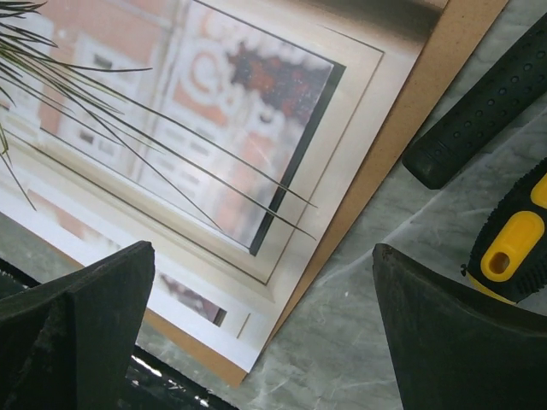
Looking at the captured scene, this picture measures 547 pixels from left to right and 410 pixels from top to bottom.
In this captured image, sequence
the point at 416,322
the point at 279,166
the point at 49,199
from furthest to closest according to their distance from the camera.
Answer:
1. the point at 49,199
2. the point at 279,166
3. the point at 416,322

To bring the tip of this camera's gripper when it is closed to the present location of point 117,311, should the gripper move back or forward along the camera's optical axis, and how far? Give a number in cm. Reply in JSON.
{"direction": "back", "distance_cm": 3.4}

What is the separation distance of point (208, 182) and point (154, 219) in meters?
0.04

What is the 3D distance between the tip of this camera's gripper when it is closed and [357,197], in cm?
5.5

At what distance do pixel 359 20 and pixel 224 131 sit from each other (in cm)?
8.1

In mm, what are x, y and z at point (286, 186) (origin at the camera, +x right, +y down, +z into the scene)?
(7, -9, 184)

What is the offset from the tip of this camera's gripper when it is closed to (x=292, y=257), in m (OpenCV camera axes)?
(0.015, 0.009, 0.044)

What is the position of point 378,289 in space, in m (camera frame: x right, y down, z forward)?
(0.040, 0.032, 0.140)

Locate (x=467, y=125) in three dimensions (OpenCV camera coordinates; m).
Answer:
(0.074, -0.030, 0.140)

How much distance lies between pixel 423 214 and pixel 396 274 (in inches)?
2.38

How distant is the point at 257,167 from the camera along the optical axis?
0.19 m

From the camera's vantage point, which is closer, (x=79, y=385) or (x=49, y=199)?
(x=79, y=385)

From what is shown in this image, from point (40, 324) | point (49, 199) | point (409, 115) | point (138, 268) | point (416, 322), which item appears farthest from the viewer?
point (49, 199)

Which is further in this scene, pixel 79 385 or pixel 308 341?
pixel 308 341

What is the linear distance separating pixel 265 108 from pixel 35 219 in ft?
0.58

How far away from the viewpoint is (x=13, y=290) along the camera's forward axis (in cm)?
27.0

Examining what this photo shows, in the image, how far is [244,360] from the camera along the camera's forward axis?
0.721 ft

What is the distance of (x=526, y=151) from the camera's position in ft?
0.49

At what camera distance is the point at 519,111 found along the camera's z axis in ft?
0.44

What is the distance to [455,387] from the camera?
79mm

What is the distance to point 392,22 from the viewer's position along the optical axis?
0.498 feet

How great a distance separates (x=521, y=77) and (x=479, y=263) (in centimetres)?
6.9

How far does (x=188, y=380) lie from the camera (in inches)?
9.40

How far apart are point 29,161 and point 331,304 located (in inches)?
8.08

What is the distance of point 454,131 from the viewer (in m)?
0.14

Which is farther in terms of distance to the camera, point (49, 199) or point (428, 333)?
point (49, 199)

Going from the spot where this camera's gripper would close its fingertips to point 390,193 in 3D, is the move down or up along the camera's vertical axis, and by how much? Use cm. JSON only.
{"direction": "up", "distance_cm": 2.3}
